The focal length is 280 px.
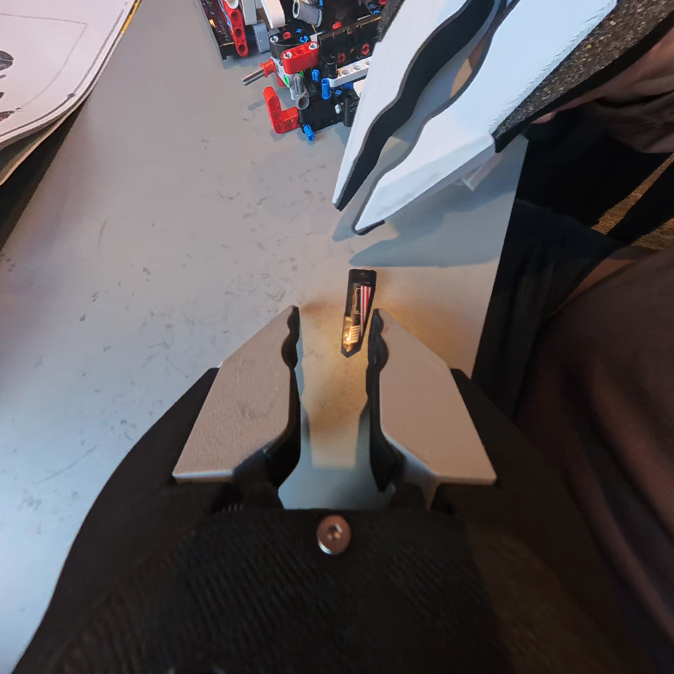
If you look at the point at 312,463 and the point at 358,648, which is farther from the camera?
the point at 312,463

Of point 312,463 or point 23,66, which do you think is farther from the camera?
point 23,66

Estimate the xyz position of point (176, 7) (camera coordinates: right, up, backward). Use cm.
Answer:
(-12.5, 25.6, -22.0)

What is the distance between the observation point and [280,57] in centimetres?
17.5

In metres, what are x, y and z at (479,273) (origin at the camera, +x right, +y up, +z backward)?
(0.080, 0.036, -0.159)

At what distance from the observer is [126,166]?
0.18 m

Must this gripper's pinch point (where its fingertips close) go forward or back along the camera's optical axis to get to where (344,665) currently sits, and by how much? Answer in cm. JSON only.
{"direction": "back", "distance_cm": 11.5}

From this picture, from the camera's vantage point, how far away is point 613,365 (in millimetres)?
159

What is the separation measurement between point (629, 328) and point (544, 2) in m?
0.16

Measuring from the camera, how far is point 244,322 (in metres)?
0.16

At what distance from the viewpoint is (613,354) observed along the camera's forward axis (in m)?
0.16

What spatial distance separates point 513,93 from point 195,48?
9.37 inches

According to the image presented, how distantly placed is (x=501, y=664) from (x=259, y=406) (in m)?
0.07

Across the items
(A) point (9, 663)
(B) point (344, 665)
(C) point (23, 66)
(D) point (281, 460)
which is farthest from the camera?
(C) point (23, 66)

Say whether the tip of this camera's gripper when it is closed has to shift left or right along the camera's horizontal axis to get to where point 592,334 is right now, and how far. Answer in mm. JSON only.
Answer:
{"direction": "right", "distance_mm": 164}

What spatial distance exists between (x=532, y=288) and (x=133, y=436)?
304mm

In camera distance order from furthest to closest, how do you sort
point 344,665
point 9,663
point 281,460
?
point 9,663 → point 281,460 → point 344,665

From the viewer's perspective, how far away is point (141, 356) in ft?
0.50

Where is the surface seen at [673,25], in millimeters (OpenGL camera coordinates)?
(96, 89, -81)

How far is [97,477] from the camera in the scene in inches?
5.48

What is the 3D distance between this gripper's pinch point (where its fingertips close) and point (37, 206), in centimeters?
20.3

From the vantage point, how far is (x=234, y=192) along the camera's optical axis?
0.18 metres

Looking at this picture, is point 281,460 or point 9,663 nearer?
point 281,460

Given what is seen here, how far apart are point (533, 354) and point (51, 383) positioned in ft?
1.04

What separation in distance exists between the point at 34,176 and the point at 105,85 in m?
0.08

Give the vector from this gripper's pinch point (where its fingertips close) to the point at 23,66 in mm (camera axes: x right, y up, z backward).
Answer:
(-229, 182, -54)

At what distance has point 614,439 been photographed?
0.472 feet
